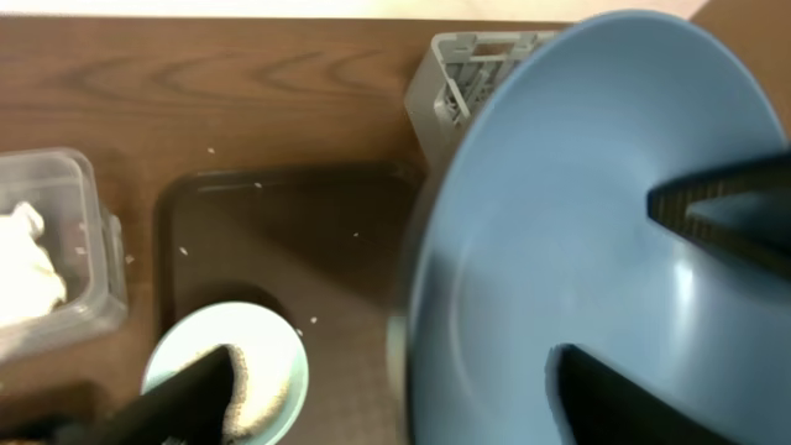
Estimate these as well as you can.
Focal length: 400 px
* **left/right shift for the white tissue:** Left: 29 centimetres.
* **end effector to the white tissue axial:** 19 centimetres.
